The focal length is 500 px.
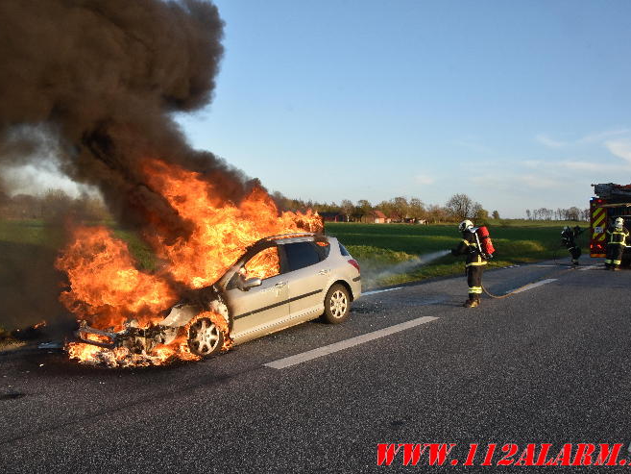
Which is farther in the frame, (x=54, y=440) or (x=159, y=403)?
(x=159, y=403)

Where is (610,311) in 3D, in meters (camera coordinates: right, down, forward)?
(5.42, 1.36, 8.98)

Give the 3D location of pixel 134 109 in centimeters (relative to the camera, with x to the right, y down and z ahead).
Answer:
(-286, -202, 798)

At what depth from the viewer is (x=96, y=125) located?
25.4 ft

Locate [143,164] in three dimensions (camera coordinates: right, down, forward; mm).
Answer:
(-2731, -1145, 8011)

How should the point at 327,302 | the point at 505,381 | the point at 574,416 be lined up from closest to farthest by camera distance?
the point at 574,416 < the point at 505,381 < the point at 327,302

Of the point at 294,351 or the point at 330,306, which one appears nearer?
the point at 294,351

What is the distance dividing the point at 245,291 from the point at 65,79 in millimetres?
4063

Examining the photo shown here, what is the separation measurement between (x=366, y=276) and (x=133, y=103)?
1035 centimetres

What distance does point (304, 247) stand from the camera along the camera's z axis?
7.76 m

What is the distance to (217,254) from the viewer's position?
7172 millimetres

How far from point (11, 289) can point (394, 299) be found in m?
9.02

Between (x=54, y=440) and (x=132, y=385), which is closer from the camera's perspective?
(x=54, y=440)

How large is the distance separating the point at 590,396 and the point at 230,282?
14.0 ft

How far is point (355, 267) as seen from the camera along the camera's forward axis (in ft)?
28.0

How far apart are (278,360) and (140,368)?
1.58 metres

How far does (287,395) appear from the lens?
482 cm

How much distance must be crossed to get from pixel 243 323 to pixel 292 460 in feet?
10.3

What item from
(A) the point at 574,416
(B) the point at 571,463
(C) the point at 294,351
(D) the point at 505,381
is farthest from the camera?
(C) the point at 294,351

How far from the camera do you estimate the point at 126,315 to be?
617 cm

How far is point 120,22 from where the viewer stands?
7762 millimetres

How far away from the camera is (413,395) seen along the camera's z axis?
15.6ft

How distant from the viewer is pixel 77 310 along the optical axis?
656 cm
